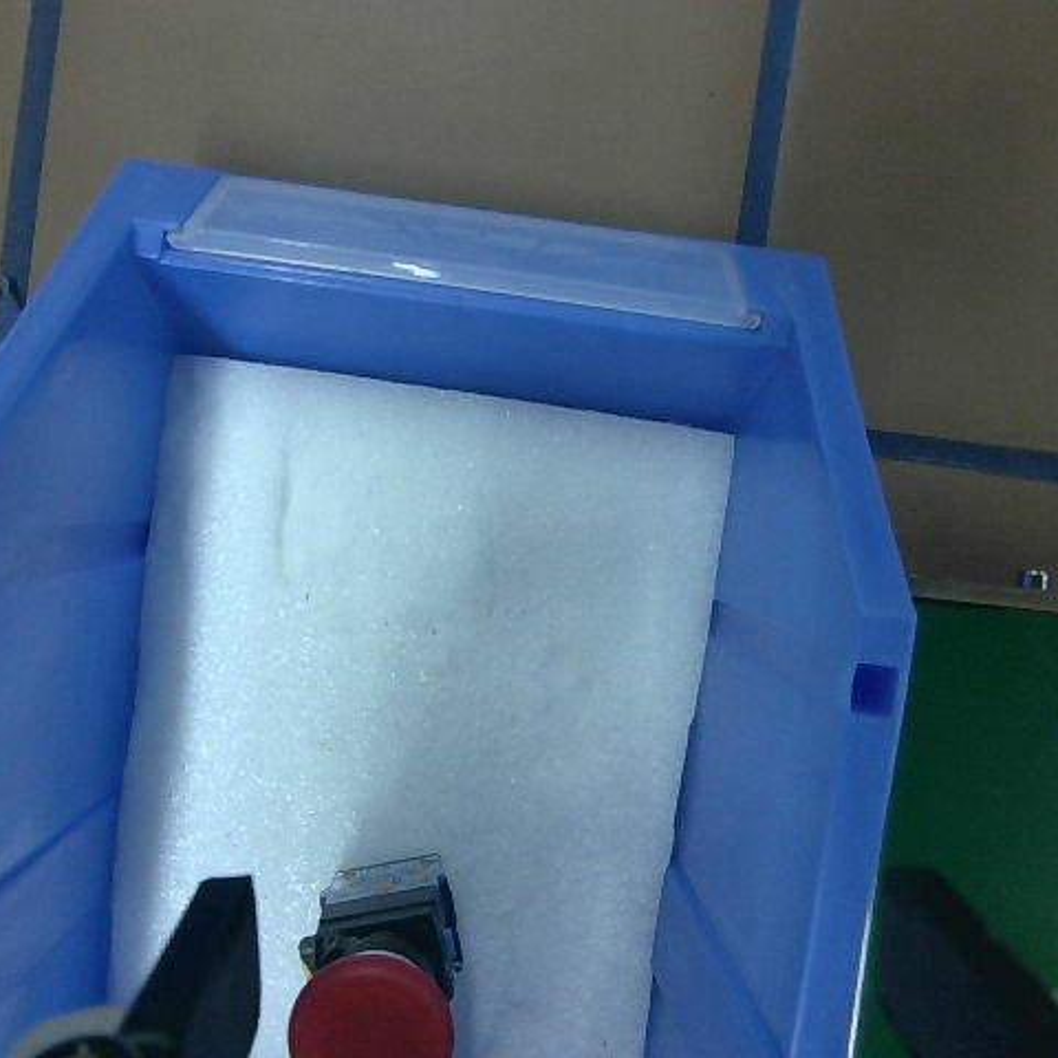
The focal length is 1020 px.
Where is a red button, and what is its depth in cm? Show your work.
Location: (371, 1003)
Edge pixels: (294, 1005), (448, 1005)
Apparent size = 448 − 294 = 154 px
Real size ≈ 3.6 cm
Distance = focal length × real size ÷ apparent size = 1020 × 3.6 ÷ 154 = 23.8 cm
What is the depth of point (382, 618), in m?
0.309
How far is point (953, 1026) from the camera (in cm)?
12.3
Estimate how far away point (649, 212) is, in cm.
33.5
